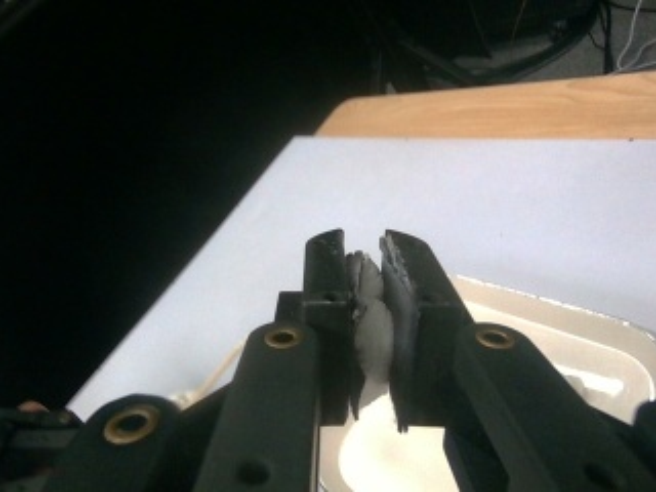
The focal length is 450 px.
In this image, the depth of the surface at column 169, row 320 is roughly 49 cm.
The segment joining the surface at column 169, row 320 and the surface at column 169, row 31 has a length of 75 cm.
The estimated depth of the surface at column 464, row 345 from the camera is 7 cm.
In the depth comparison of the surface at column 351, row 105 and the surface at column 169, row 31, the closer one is the surface at column 351, row 105.
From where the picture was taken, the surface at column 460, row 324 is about 8 cm away.
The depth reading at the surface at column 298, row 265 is 42 cm.
